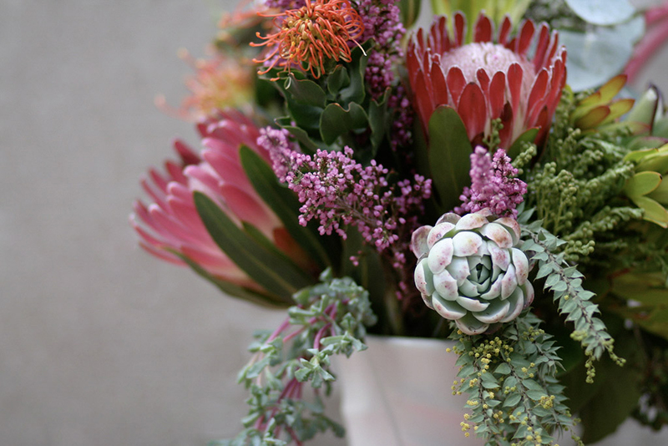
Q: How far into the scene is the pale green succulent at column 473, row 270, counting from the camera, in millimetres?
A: It's about 401 mm away.
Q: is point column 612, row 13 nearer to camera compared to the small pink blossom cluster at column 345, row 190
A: No.
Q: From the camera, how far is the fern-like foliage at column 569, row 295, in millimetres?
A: 398 mm from the camera.
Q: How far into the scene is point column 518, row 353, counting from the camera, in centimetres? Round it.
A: 42 cm from the camera.
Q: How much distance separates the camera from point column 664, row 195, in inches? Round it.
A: That's 19 in.
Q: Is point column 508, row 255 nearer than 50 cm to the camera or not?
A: Yes.
